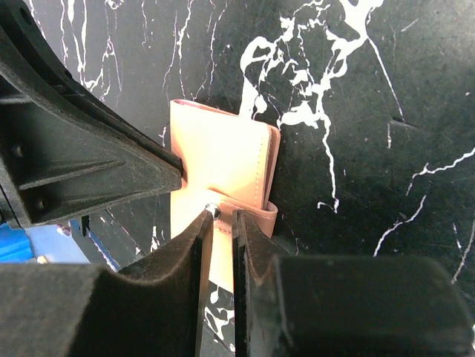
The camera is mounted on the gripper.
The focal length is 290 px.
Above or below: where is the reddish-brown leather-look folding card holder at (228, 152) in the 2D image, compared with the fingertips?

above

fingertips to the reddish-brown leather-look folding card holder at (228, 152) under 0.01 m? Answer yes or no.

no

